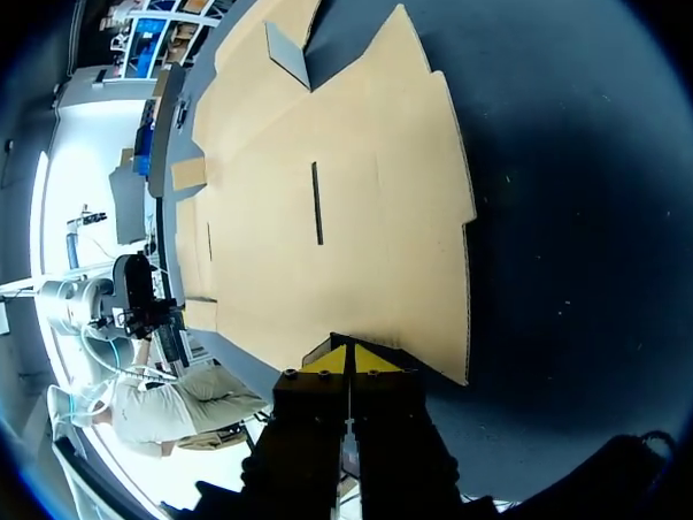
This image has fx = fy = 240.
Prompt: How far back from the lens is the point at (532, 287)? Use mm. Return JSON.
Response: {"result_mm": 61}

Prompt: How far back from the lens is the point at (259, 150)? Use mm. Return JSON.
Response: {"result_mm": 161}

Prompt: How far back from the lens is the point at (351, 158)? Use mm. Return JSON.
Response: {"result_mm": 106}

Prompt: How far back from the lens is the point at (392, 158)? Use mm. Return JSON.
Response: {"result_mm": 91}

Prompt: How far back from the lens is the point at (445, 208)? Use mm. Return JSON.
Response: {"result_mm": 79}

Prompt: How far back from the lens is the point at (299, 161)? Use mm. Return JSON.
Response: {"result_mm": 131}

